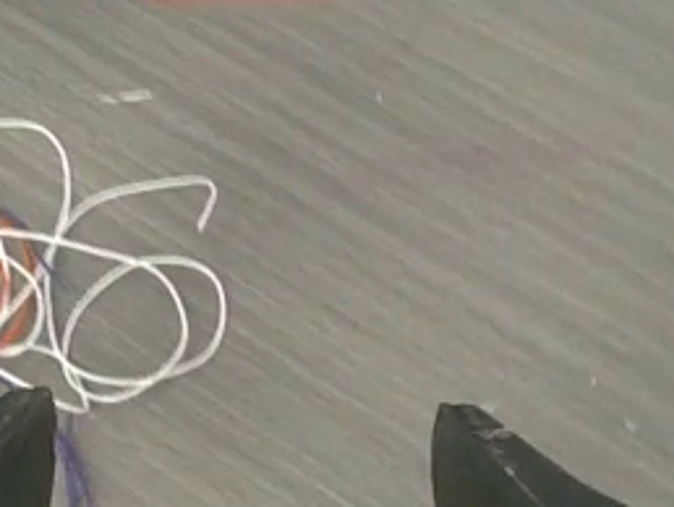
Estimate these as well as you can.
From the viewpoint of this photo, point (536,131) is 45 cm away.
From the viewpoint of this photo, point (377,343) is 41 cm away.
From the viewpoint of this photo, point (502,48) is 46 cm away.
From the viewpoint of this photo, point (510,364) is 41 cm away.
From the viewpoint of this photo, point (19,361) is 41 cm away.
From the viewpoint of this photo, point (641,327) is 41 cm away.
